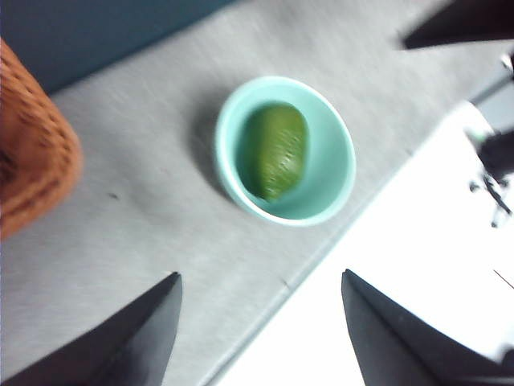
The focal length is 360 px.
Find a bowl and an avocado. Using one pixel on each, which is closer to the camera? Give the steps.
Bowl: at (333, 161), depth: about 32.3 cm
Avocado: at (277, 149), depth: about 29.2 cm
Compare the depths: 29.2 < 32.3
Closer to the camera: avocado
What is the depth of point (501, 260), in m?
0.453
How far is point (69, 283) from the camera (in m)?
0.252
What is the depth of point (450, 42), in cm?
15.3
